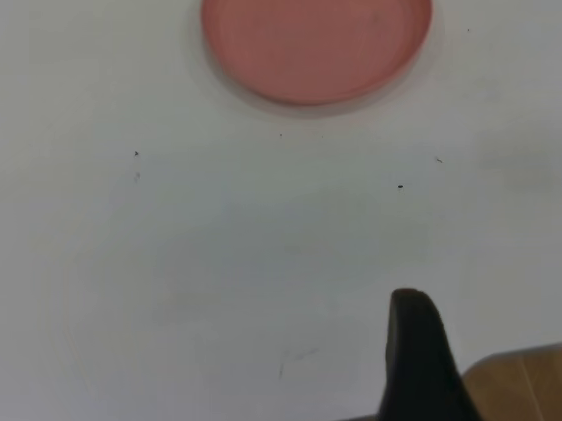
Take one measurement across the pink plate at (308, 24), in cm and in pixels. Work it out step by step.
Actual size ≈ 19.4 cm
Edges: (203, 25), (429, 25)
Size in the image = 429 - 203 = 226 px
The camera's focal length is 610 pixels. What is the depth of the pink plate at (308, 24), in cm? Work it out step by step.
Distance = focal length * actual size / size in the image = 610 * 19.4 / 226 = 52.4 cm
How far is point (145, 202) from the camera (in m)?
0.474
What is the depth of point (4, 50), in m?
0.548
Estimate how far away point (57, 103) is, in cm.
52.0
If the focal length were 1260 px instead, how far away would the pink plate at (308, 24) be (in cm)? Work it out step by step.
Distance = focal length * actual size / size in the image = 1260 * 19.4 / 226 = 108.2 cm
